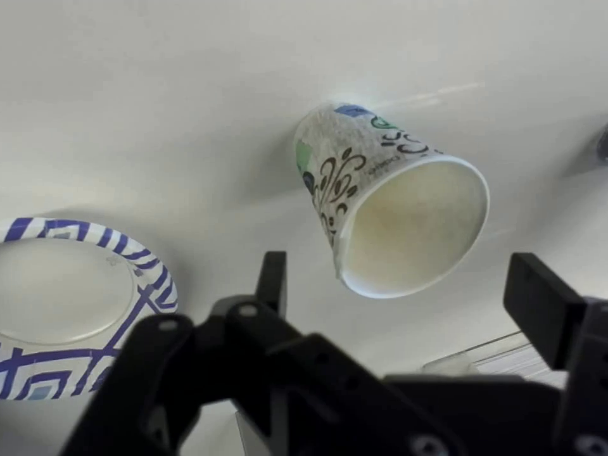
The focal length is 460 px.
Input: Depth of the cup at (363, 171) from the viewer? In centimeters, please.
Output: About 22.7 cm.
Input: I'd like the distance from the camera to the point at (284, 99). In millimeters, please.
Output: About 294 mm.
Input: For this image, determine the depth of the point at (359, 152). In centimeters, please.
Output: About 24.0 cm.
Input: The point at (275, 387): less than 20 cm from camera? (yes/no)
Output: Yes.
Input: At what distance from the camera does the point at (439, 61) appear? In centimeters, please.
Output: About 31.5 cm.
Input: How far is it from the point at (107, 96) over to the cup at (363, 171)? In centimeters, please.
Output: About 14.9 cm.
